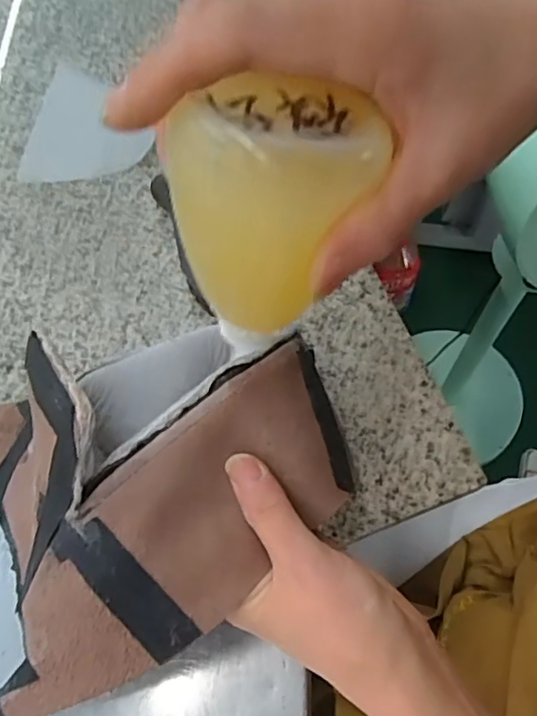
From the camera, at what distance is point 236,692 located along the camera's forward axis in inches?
11.58

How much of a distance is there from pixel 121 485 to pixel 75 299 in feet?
0.636

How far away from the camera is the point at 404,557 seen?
1.541ft

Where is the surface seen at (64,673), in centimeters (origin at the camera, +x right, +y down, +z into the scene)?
(-7.6, 11.8, 20.6)

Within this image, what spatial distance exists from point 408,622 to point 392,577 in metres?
0.260

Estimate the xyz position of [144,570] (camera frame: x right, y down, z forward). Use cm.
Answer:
(-4.7, 8.3, 21.9)

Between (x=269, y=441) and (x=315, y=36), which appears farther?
(x=269, y=441)

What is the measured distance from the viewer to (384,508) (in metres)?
0.322

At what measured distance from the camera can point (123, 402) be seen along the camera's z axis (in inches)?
11.91

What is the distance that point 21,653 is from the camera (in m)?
0.220

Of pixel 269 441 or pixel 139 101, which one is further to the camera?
pixel 269 441

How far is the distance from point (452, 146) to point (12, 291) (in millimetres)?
304

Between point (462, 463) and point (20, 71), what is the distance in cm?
42.7

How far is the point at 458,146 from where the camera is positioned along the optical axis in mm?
186

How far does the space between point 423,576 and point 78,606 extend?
0.349 meters

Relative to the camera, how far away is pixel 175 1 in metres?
0.525

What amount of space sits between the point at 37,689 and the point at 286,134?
0.683 ft

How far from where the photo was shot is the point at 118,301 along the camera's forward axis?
1.280 ft

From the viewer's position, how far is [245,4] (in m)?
0.166

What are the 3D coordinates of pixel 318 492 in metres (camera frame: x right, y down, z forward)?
(0.023, 0.062, 0.255)
